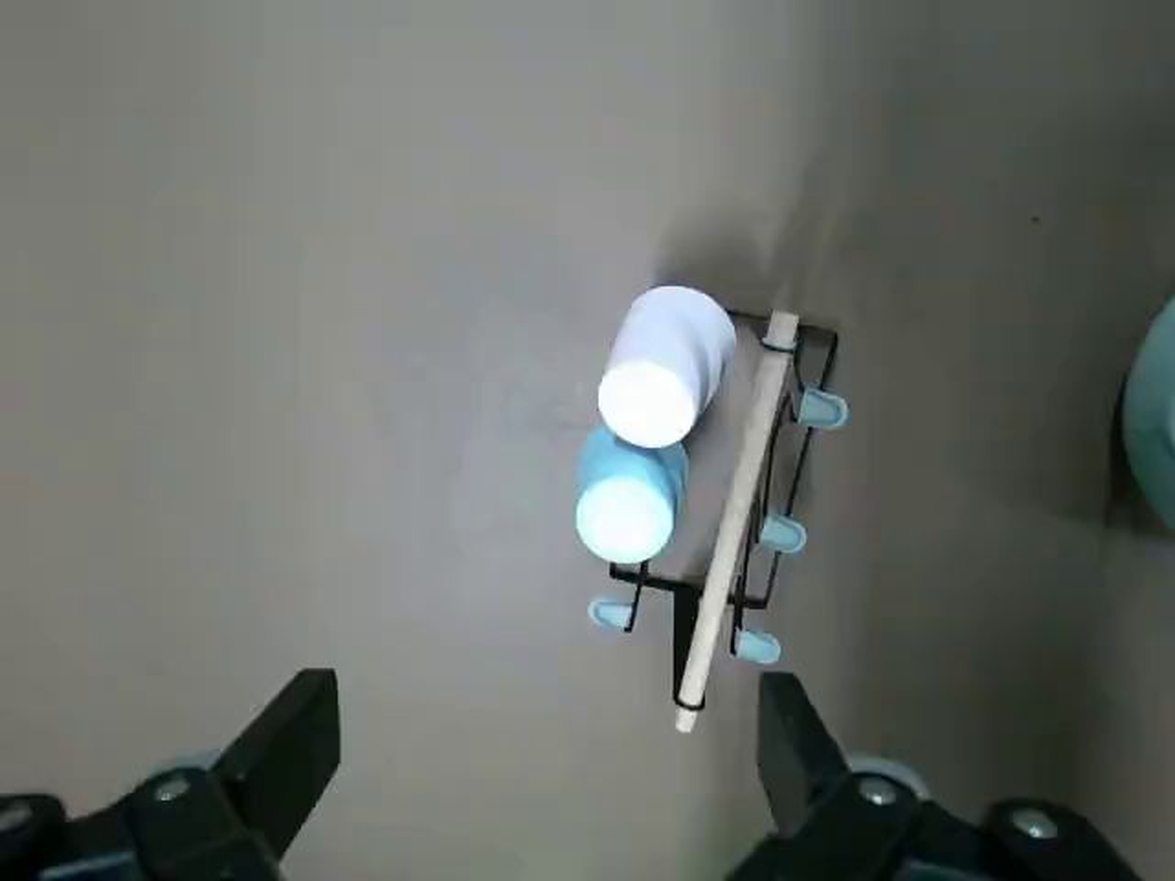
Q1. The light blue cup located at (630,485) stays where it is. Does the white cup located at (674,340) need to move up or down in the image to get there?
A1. down

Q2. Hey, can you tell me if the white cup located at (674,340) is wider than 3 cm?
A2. yes

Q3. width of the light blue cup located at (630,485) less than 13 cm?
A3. yes

